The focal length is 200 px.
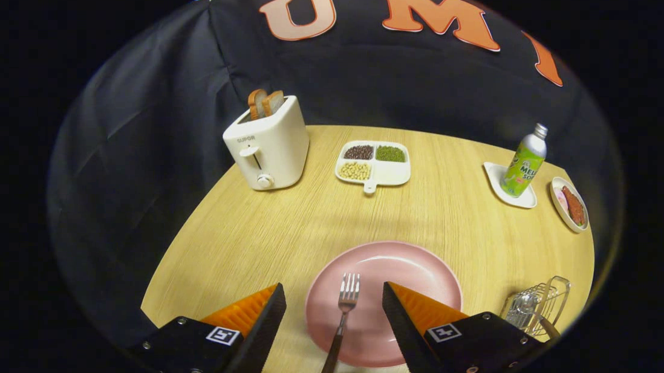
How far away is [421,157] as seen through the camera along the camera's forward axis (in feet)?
1.49

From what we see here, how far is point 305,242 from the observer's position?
1.027ft

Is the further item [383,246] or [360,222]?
[360,222]

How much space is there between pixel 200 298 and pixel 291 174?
33.3cm

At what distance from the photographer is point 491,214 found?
0.943 ft

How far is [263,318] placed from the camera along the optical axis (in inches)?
3.23

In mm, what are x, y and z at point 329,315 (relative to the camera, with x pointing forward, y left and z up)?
(198, 4, -185)

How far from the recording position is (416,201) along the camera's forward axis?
34.8cm

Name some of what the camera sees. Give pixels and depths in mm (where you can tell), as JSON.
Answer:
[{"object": "pink plate", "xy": [407, 266], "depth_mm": 242}, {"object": "desk", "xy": [244, 236], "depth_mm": 334}, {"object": "white coaster", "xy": [522, 201]}]

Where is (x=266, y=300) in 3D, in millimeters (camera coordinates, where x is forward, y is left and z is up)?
(104, 43, -84)

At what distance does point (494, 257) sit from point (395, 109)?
0.58 meters

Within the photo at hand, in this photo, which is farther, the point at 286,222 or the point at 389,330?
the point at 286,222

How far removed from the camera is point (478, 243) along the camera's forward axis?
0.825 ft

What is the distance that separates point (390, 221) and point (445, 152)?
1.006 ft

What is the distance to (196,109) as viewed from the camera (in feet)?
2.02

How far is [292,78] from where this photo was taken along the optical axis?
646 millimetres

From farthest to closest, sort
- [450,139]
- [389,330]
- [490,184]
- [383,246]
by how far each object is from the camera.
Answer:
[450,139], [490,184], [383,246], [389,330]

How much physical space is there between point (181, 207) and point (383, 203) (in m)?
0.91
